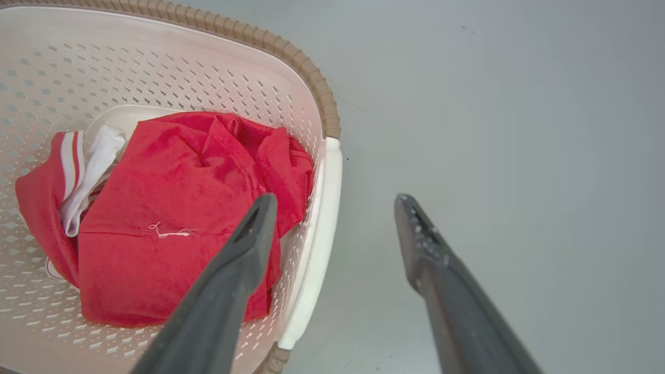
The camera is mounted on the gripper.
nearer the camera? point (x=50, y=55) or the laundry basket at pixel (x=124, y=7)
The laundry basket at pixel (x=124, y=7).

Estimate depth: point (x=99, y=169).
27.1 centimetres.

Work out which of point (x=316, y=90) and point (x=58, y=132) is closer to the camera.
Point (x=316, y=90).

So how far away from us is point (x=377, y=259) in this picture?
31.0 centimetres.

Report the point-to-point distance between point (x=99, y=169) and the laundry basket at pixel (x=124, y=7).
15.3 centimetres.

